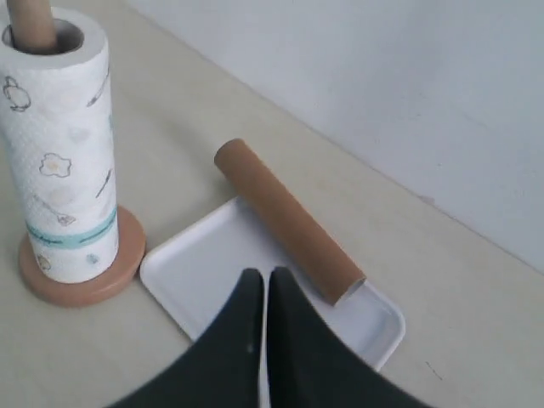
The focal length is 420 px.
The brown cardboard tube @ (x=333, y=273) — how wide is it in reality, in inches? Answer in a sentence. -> Edge to edge, the brown cardboard tube @ (x=333, y=273) spans 2.0 inches.
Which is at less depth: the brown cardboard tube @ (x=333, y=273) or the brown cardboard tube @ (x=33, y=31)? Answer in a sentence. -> Looking at the brown cardboard tube @ (x=333, y=273) and the brown cardboard tube @ (x=33, y=31), what sits nearer the lens is the brown cardboard tube @ (x=33, y=31).
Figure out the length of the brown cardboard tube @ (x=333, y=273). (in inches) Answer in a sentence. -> The estimated length of the brown cardboard tube @ (x=333, y=273) is 9.6 inches.
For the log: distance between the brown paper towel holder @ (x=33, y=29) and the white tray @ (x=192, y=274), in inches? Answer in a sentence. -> The segment joining the brown paper towel holder @ (x=33, y=29) and the white tray @ (x=192, y=274) has a length of 11.7 inches.
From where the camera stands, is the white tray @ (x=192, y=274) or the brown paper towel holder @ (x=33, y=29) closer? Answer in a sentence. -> Of the two, the white tray @ (x=192, y=274) and the brown paper towel holder @ (x=33, y=29), the one nearest the camera is the brown paper towel holder.
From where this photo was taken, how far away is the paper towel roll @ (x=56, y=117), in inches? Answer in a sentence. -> Along the camera's viewing axis, the paper towel roll @ (x=56, y=117) is 11.3 inches out.
